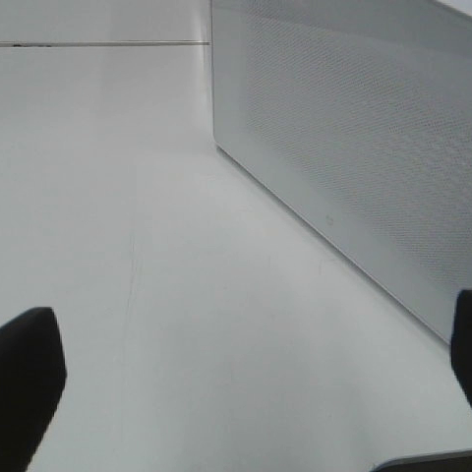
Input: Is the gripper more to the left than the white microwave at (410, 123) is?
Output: Yep.
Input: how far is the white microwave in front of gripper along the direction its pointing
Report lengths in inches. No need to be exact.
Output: ~8 inches.
